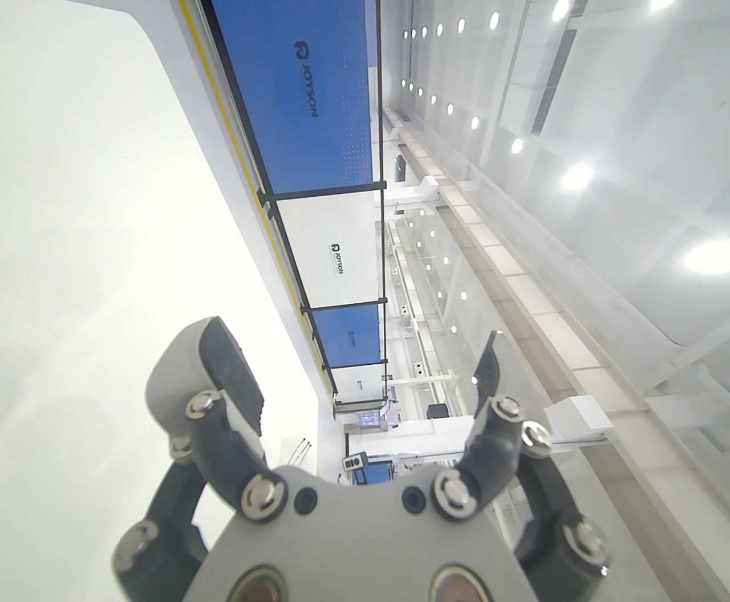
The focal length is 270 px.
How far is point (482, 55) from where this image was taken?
3.648m

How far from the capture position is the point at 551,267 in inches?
132.86

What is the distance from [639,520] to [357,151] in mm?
4365

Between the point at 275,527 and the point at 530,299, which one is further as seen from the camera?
the point at 530,299

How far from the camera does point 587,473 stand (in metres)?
2.955

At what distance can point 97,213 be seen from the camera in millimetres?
208

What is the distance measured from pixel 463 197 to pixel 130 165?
18.248ft

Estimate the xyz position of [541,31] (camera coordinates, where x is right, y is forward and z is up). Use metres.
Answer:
(1.977, 2.677, 3.147)

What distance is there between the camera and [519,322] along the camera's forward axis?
400.2 cm

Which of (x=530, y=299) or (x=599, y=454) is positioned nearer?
(x=599, y=454)

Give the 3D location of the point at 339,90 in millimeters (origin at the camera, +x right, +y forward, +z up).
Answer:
(-149, 1749, 1566)

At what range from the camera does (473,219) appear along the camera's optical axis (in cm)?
457.6

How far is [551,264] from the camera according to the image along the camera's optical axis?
3370 mm

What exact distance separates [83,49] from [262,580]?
378mm

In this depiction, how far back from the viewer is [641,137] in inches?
80.36

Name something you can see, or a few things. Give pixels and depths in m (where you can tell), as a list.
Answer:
- table (85,229): 0.197 m
- zip ties (308,445)

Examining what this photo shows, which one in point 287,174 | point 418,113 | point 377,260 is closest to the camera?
point 287,174

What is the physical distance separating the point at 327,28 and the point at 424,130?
5491 millimetres
